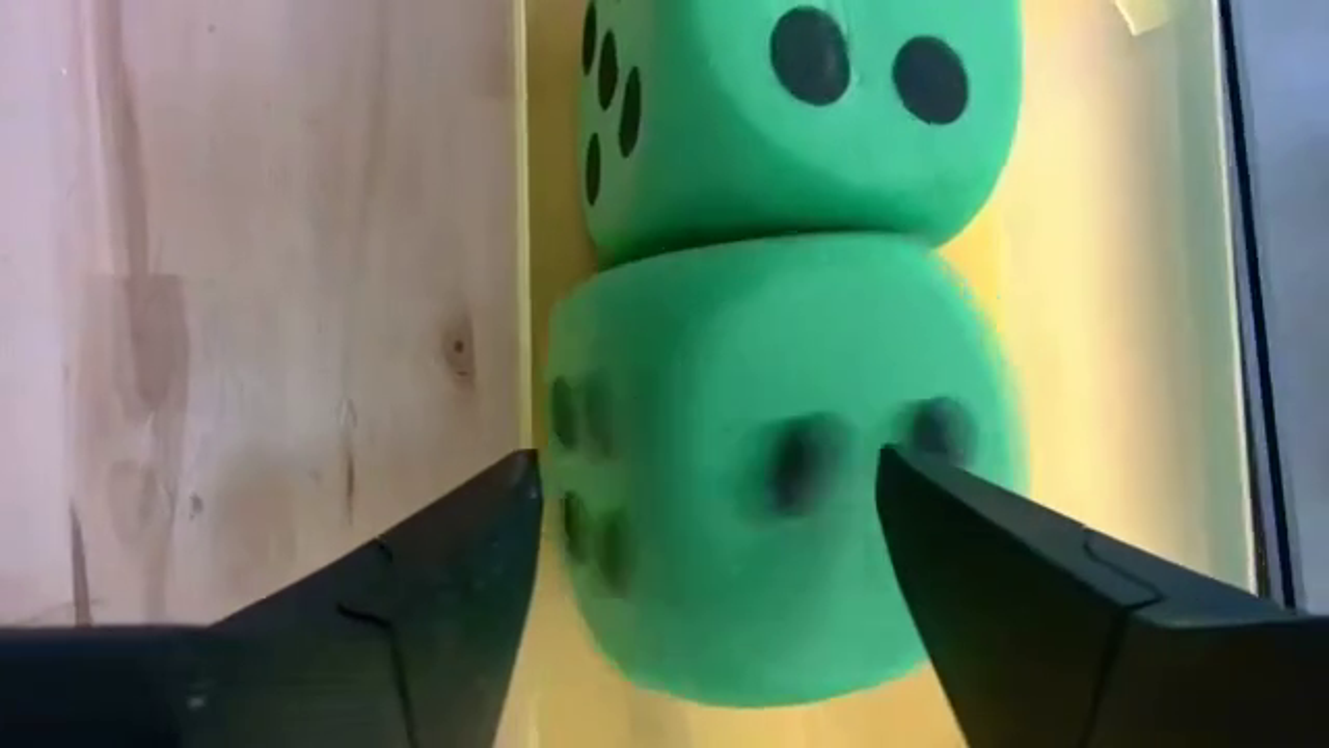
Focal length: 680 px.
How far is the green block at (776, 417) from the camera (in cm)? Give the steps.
Real size ≈ 7.5 cm
Edge pixels: (751, 241), (817, 700)
Size in pixels = √((817 − 751)² + (700 − 241)²) = 464 px
Distance from the camera = focal length × real size ÷ size in pixels = 680 × 7.5 ÷ 464 = 11.0 cm
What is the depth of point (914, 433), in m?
0.114
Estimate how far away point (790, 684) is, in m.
0.107
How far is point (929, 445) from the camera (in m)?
0.115
